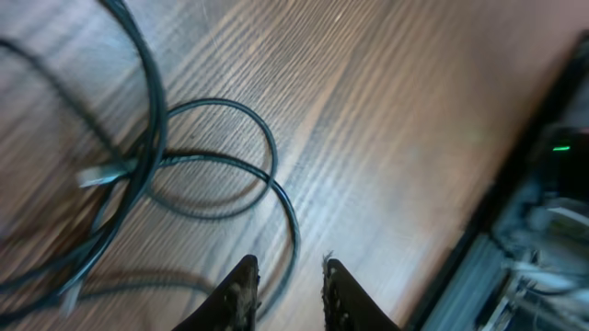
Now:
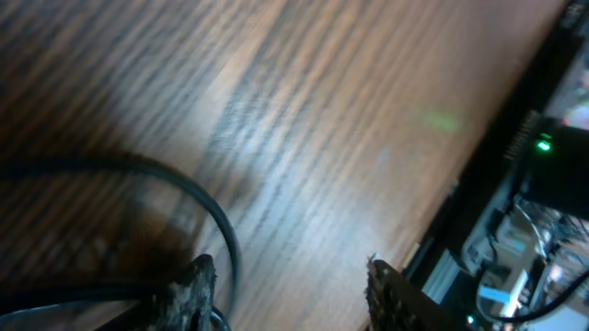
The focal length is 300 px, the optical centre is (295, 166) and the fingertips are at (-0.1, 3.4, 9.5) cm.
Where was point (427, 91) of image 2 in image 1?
[443, 111]
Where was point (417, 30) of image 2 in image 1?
[426, 75]
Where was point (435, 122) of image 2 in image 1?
[457, 134]
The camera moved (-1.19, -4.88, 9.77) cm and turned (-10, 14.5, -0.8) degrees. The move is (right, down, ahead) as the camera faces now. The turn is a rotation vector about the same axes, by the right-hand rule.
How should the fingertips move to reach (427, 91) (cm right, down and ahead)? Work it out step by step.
Same point in image 1: (443, 111)
Lens distortion: small
With the camera's turn undone = (443, 111) rotated by (10, -14.5, 0.8) degrees = (363, 63)
Parallax in x = 363 − 427 = -64 px
Pixels from centre = 363 − 295 = 68 px
Depth = (focal length × move right − pixels from centre × move ahead) / parallax = (300 × (-1.19) − 68 × 9.77) / (-64) = (-357 − 664.36) / (-64) = -1021.36 / (-64) = 16.0 cm
Right of the camera = (x − centre x) × depth / focal length = (427 − 295) × 16.0 / 300 = 7.0 cm
Down from the camera = (y − centre y) × depth / focal length = (91 − 166) × 16.0 / 300 = -4.0 cm
Offset = (right, down, depth) − fingertips = (7.0, -4.0, 16.0) − (-0.1, 3.4, 9.5) = (7.1, -7.4, 6.5) cm
Between the fingers? no
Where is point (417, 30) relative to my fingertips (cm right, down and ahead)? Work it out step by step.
Same point in image 1: (426, 75)
Lens distortion: small
With the camera's turn undone = (426, 75) rotated by (10, -14.5, 0.8) degrees = (350, 25)
Parallax in x = 350 − 417 = -67 px
Pixels from centre = 350 − 295 = 55 px
Depth = (focal length × move right − pixels from centre × move ahead) / parallax = (300 × (-1.19) − 55 × 9.77) / (-67) = (-357 − 537.35) / (-67) = -894.35 / (-67) = 13.3 cm
Right of the camera = (x − centre x) × depth / focal length = (417 − 295) × 13.3 / 300 = 5.4 cm
Down from the camera = (y − centre y) × depth / focal length = (30 − 166) × 13.3 / 300 = -6.0 cm
Offset = (right, down, depth) − fingertips = (5.4, -6.0, 13.3) − (-0.1, 3.4, 9.5) = (5.5, -9.4, 3.8) cm
Between the fingers? no
